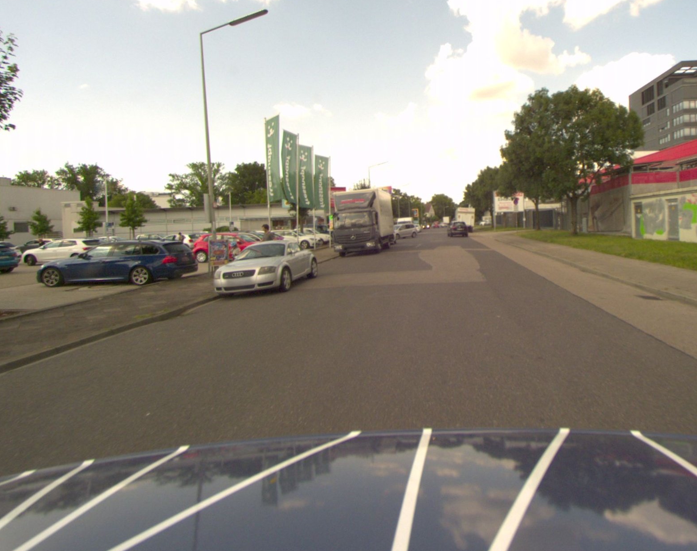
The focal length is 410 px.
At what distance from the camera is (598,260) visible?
14.7 meters

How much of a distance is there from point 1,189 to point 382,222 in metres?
62.0

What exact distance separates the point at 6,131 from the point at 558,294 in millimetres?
13062

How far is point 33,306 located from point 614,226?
29732 mm

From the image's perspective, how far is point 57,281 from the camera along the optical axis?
14640 millimetres

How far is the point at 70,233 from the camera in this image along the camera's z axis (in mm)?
65789

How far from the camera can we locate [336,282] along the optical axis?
41.8 ft

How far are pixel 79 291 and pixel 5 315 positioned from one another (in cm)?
338

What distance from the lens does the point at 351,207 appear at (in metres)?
21.8

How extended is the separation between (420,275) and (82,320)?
8.27 meters

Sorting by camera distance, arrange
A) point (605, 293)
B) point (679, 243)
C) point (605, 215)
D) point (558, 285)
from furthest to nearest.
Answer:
point (605, 215)
point (679, 243)
point (558, 285)
point (605, 293)

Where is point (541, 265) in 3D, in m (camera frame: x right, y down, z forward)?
(7.81, -0.35, 15.21)

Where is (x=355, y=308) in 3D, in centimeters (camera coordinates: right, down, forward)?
(23, 65, 847)

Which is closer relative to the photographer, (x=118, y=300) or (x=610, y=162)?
(x=118, y=300)

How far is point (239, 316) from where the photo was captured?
914cm

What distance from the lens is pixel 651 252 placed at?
13865mm

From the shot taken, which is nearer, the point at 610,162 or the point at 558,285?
the point at 558,285

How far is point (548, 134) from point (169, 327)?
78.1 ft

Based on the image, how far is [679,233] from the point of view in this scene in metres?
17.7

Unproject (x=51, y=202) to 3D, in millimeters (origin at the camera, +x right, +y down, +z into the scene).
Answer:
(-42784, -11387, 69515)

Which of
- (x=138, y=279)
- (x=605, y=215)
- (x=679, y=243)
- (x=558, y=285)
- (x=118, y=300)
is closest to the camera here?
(x=558, y=285)

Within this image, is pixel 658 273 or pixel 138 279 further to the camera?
pixel 138 279

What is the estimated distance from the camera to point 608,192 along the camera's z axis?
25.7m
